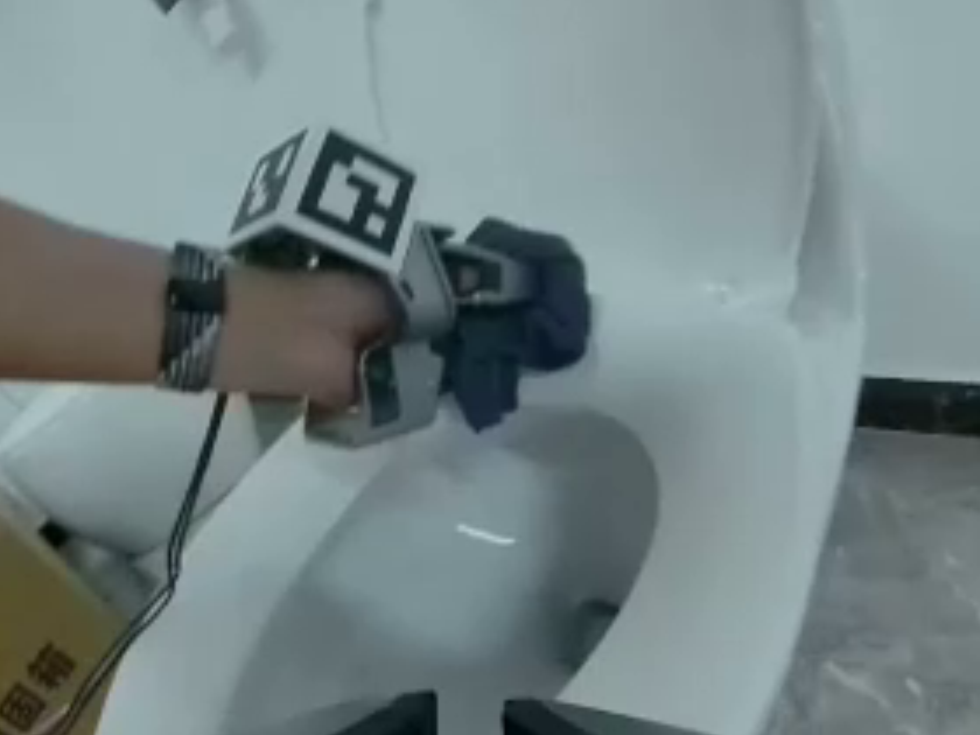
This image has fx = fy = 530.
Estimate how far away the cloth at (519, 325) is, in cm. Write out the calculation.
Actual span ~ 13.5 cm
Edge pixels: (491, 426), (545, 234)
Span in pixels = sqrt((545 - 491)**2 + (426 - 234)**2) = 199 px
Distance = focal length * actual span / span in pixels = 530 * 13.5 / 199 = 36.0 cm
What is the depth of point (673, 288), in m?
0.345
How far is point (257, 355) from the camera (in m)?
0.235
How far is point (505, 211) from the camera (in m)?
0.418
